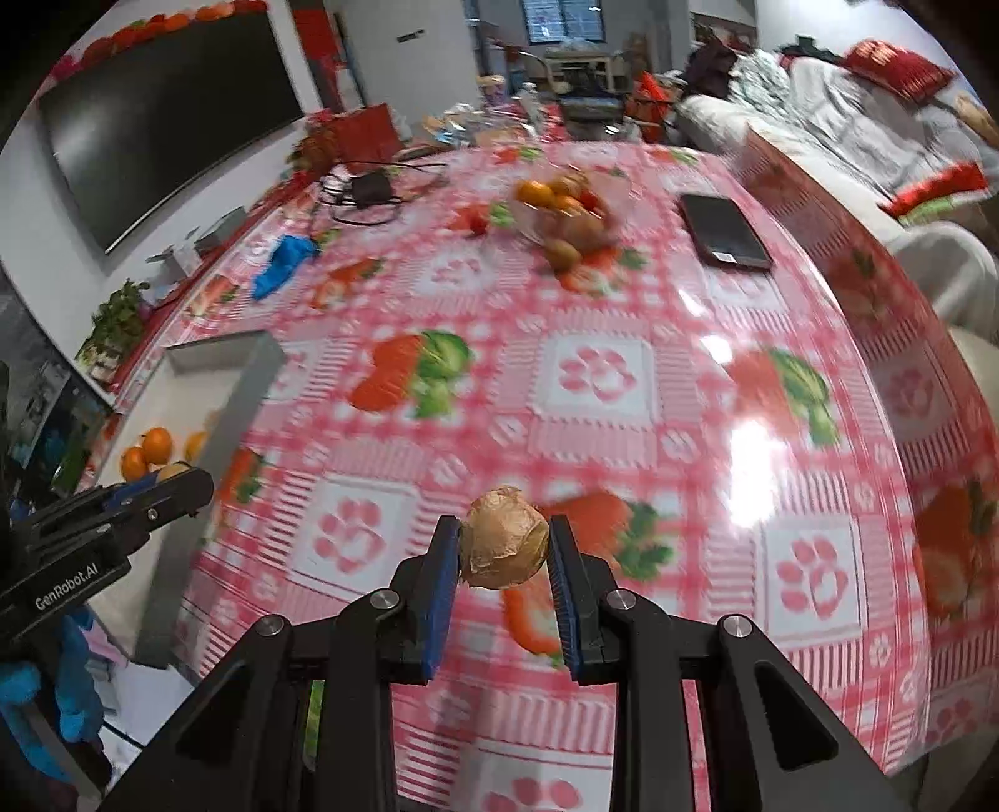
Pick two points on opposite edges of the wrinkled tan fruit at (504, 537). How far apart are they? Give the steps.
True size ≈ 3.1 cm
Opposite edges: (500, 590), (508, 486)
Size in pixels = √((508 − 500)² + (590 − 486)²) = 104 px
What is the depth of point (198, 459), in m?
0.208
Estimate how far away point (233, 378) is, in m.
0.300
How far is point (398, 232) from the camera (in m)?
0.401
